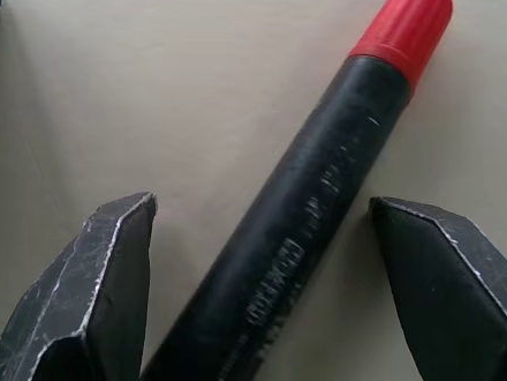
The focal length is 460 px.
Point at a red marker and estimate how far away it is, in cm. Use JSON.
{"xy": [218, 343], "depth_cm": 8.3}
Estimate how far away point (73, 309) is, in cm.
6.0
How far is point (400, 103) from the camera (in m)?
0.100
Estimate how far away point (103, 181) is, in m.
0.112
